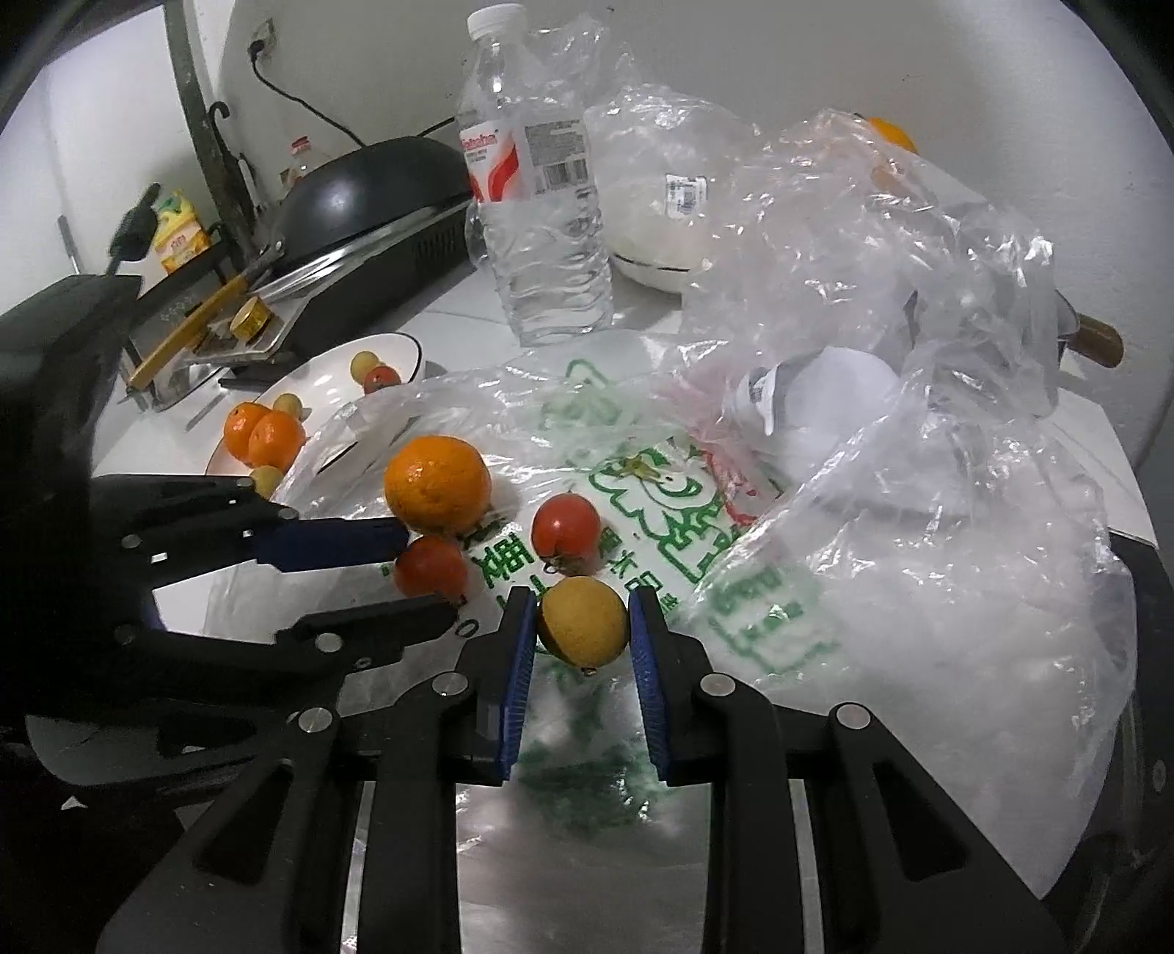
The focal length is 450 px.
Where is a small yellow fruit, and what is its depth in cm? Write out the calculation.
Position in the image: (580, 610)
Edges: (583, 576), (583, 668)
Size in pixels = 668 - 576 = 92 px
Physical size ≈ 2.5 cm
Distance from the camera = focal length · physical size / size in pixels = 450 · 2.5 / 92 = 12.2 cm
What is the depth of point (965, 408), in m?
0.10
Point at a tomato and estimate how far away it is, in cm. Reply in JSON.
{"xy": [434, 564], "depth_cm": 15.8}
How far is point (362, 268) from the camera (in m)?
0.34
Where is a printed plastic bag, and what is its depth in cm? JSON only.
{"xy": [943, 581], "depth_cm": 10.5}
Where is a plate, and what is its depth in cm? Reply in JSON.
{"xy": [323, 385], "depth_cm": 30.9}
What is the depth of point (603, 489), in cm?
19.7
